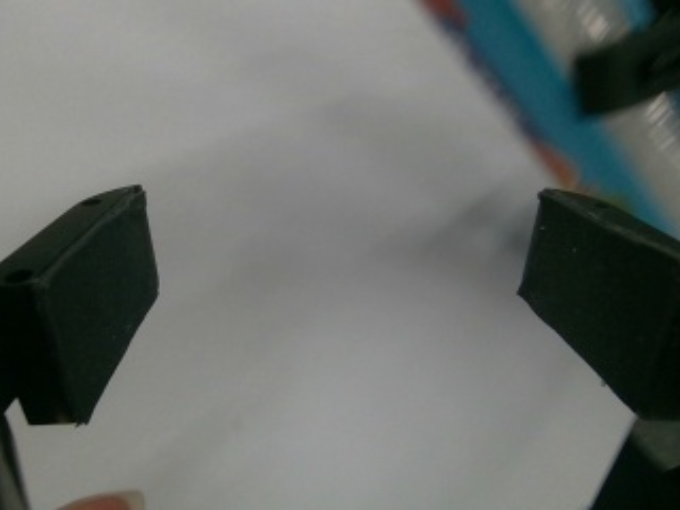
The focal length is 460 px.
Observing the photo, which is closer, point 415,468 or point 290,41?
point 415,468

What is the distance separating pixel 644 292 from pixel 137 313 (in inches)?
3.51

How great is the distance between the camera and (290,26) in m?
0.341

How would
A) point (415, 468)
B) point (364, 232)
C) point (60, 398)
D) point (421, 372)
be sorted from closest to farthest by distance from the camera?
point (60, 398) < point (415, 468) < point (421, 372) < point (364, 232)

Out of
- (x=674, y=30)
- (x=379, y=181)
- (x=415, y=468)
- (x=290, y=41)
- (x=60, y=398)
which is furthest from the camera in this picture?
(x=290, y=41)

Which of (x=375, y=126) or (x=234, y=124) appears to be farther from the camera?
(x=375, y=126)

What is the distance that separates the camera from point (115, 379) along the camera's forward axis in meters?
0.165

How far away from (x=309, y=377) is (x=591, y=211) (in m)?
0.137

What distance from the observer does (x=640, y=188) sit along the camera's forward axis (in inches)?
7.84

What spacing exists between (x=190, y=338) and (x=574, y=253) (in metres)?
0.146

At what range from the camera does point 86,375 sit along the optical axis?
0.237 feet

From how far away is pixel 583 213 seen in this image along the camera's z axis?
0.283 ft

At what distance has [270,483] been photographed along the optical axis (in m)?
0.167

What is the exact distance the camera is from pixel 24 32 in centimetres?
24.0

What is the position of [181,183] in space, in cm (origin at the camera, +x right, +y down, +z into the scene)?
(-7.9, -3.5, 22.5)

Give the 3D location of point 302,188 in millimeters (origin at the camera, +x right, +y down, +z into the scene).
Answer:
(-21, -37, 255)

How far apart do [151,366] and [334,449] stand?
79mm

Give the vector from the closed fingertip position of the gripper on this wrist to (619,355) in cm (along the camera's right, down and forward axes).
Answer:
(4.8, 2.2, -2.8)

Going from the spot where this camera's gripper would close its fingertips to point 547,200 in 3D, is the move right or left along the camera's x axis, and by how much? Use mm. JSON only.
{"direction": "right", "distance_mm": 42}

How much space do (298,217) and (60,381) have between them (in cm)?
18.0

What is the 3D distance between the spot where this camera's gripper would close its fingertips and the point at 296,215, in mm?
137

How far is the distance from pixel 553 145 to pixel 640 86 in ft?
0.122

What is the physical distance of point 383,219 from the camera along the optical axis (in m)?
0.265

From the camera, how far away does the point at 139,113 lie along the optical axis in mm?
240

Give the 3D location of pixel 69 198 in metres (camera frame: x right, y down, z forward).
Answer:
(-0.120, -0.025, 0.198)

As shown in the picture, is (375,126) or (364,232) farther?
(375,126)

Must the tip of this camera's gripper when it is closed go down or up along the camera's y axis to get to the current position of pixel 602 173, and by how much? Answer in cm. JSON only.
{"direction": "up", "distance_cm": 2.9}
